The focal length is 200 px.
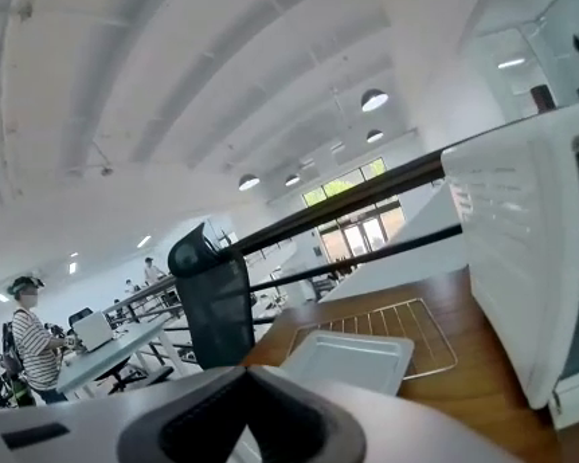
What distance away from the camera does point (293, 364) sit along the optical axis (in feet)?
1.209

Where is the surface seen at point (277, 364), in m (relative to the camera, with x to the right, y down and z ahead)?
(-0.017, 0.291, 0.388)

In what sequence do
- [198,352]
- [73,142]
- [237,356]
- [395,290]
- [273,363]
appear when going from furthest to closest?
[73,142] > [198,352] > [237,356] > [395,290] > [273,363]

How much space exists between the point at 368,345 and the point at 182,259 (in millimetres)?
766

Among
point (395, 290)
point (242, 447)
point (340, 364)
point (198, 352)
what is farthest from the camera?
point (198, 352)

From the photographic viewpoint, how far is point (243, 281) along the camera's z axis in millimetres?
641

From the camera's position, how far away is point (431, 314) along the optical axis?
0.353m

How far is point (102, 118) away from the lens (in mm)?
2157

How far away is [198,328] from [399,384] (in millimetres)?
823

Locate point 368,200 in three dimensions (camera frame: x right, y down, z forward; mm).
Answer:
(244, -97, 631)

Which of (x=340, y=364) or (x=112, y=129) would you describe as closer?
(x=340, y=364)

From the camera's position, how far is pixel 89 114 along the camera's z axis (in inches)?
74.73

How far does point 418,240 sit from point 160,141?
4.482m

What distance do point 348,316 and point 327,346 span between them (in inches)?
4.66

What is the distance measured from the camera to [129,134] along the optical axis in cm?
280.1

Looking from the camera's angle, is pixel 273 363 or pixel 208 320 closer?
pixel 273 363

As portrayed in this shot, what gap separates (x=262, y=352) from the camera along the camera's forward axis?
0.453 metres

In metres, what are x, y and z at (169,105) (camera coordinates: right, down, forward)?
(-1.907, -2.262, 2.889)

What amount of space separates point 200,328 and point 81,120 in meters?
3.490

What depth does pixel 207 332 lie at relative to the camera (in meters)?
0.741

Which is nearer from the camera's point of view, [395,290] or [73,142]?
[395,290]

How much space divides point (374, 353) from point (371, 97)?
410.6cm

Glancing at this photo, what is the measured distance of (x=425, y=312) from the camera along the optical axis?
0.372 meters
